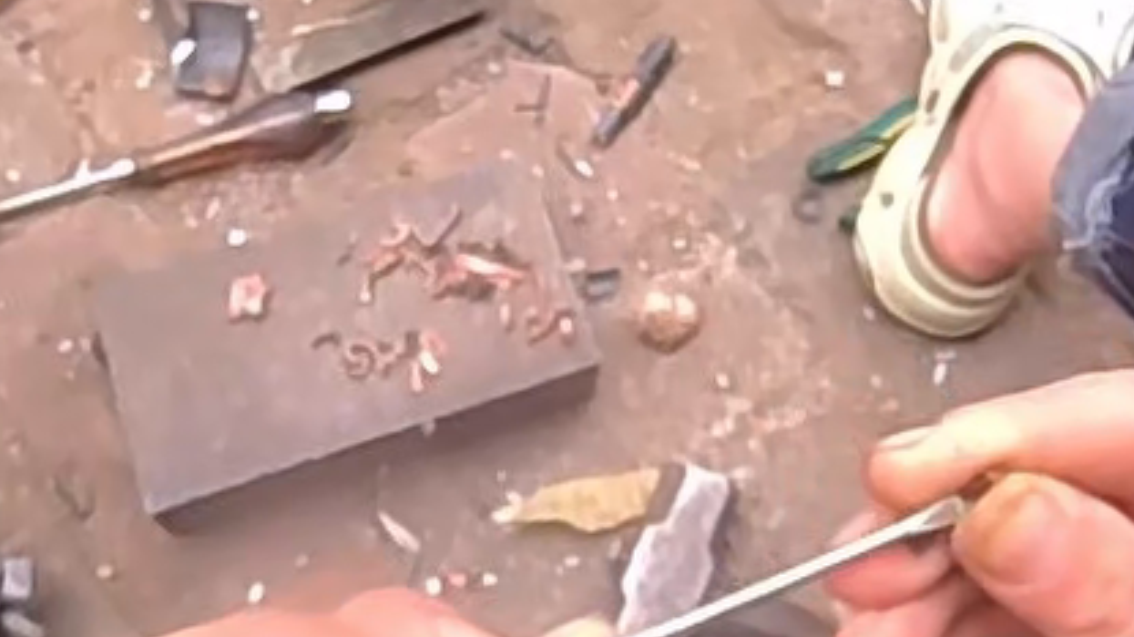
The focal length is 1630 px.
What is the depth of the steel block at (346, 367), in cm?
82.8
